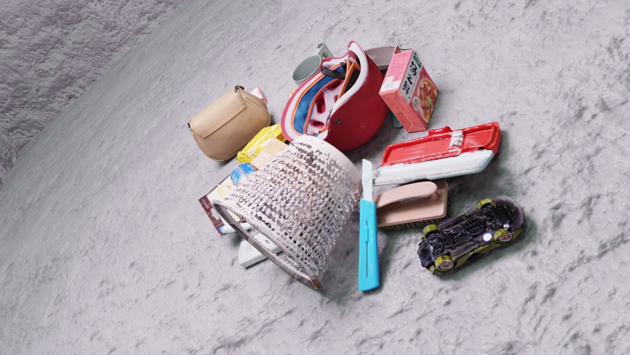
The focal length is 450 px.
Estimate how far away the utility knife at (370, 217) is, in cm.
71.2
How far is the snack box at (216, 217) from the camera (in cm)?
99.4
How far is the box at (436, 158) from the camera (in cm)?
73.4
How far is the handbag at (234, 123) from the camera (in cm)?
118.0
